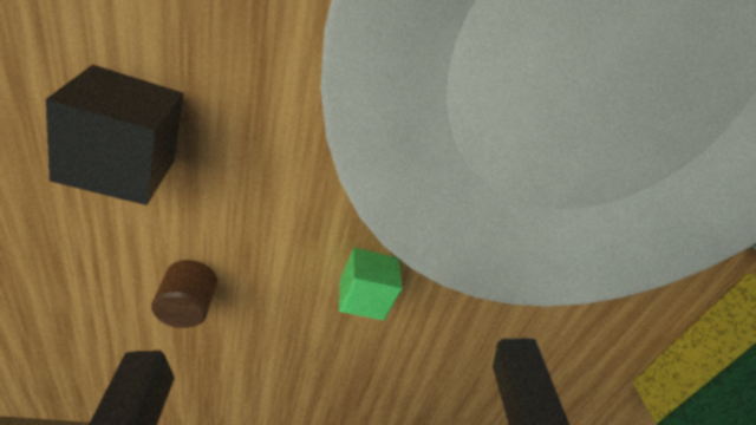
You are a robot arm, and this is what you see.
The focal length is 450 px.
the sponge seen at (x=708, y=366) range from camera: 0.256 m
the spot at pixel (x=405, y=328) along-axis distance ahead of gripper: 0.098 m
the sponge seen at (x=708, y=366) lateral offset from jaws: 0.201 m right
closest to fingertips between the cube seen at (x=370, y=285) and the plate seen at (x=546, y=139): The cube
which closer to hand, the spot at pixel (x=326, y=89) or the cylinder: The spot at pixel (x=326, y=89)
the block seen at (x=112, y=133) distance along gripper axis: 0.060 m
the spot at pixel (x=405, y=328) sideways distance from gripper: 0.031 m right
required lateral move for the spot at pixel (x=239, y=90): Left
